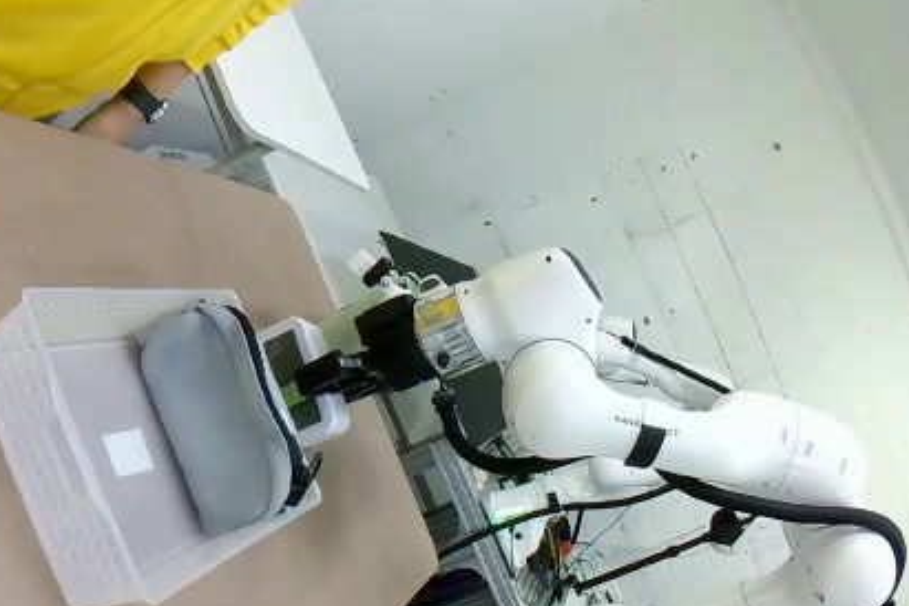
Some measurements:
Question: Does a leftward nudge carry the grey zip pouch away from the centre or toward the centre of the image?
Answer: away from the centre

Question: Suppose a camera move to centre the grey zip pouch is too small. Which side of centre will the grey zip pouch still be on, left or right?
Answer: left

